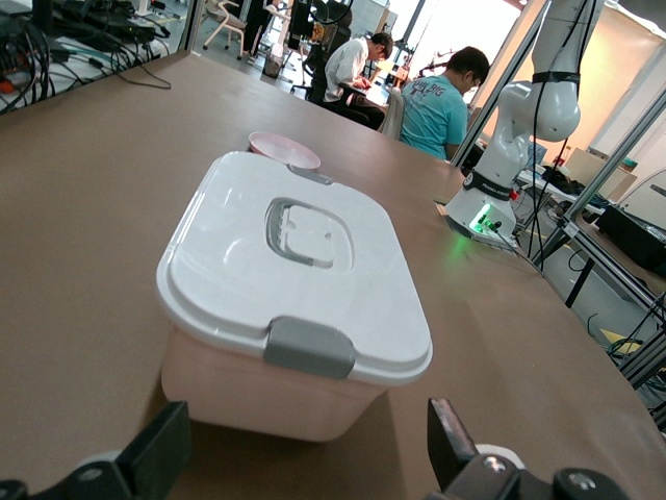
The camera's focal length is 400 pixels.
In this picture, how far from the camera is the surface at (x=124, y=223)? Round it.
55 centimetres
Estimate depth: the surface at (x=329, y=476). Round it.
38 centimetres
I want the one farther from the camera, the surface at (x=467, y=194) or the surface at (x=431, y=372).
The surface at (x=467, y=194)
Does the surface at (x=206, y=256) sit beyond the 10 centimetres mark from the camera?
Yep
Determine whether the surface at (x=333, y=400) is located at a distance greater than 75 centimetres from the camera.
Nope
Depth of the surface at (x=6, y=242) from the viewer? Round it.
45 centimetres
